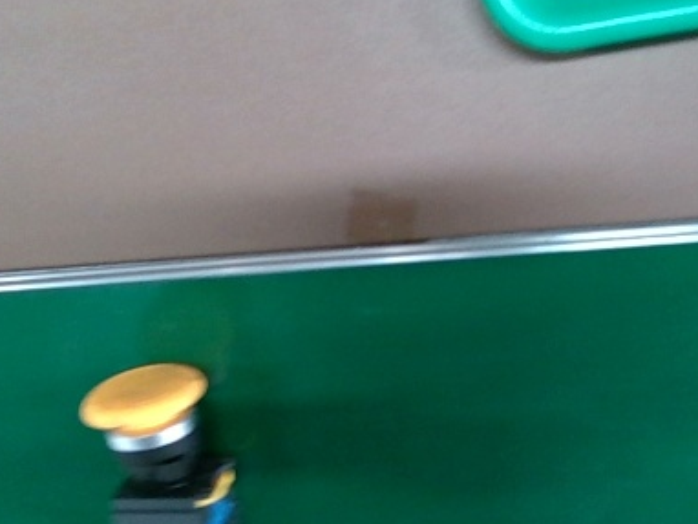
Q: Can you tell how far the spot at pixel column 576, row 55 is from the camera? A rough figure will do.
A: 27 centimeters.
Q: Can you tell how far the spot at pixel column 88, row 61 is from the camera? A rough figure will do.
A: 31 centimeters.
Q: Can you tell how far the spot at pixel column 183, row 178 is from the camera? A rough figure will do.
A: 32 centimeters.
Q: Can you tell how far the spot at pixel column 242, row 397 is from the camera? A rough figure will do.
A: 26 centimeters.
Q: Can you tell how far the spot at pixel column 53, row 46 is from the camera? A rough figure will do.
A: 31 centimeters.
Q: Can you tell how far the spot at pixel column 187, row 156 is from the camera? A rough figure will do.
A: 31 centimeters.
